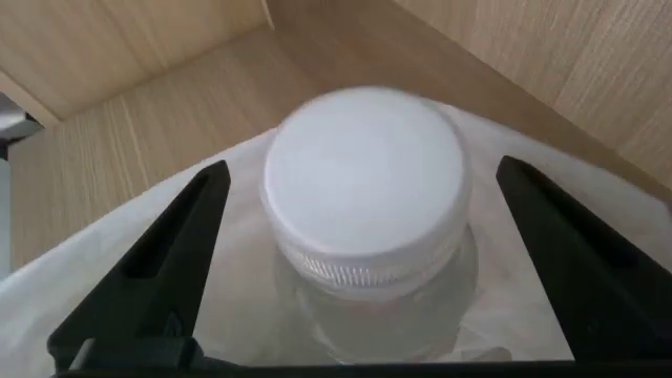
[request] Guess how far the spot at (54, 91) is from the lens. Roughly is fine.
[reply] Approx. 38 centimeters.
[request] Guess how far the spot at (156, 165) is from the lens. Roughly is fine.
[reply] Approx. 35 centimeters.
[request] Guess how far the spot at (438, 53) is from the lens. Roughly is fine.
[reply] Approx. 39 centimeters.
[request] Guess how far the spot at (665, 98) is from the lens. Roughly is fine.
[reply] Approx. 22 centimeters.
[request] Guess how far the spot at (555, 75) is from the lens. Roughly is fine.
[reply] Approx. 28 centimeters.
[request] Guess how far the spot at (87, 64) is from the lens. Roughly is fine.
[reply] Approx. 38 centimeters.
